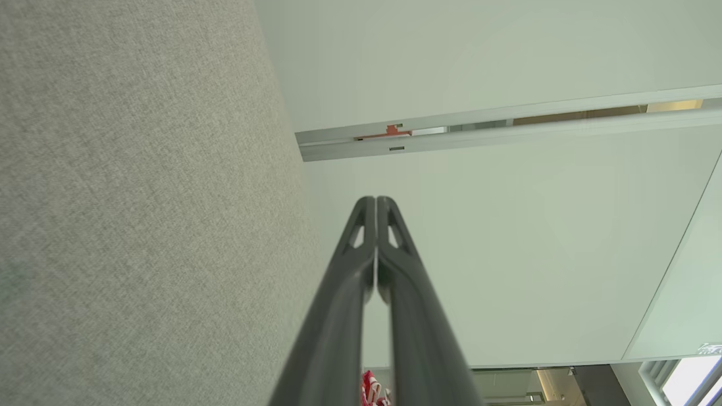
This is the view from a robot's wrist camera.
Q: If I drew a straight line from the surface at x=149, y=224 to the surface at x=173, y=289, how long would it be?
A) 21 mm B) 181 mm C) 43 mm D) 88 mm
A: C)
Q: Estimate the distance from the camera to the surface at x=307, y=115.
A) 414 mm B) 724 mm
A: B)
Q: Can you tell me which is farther away, the surface at x=434, y=99 or the surface at x=41, y=132?
A) the surface at x=41, y=132 B) the surface at x=434, y=99
A: B)
Q: Can you tell how far the surface at x=19, y=45 is from the camera?
A) 283 mm B) 119 mm C) 184 mm
A: B)
Q: What's farther from the viewpoint: the surface at x=149, y=224 or the surface at x=501, y=231?
A) the surface at x=501, y=231 B) the surface at x=149, y=224
A: A)
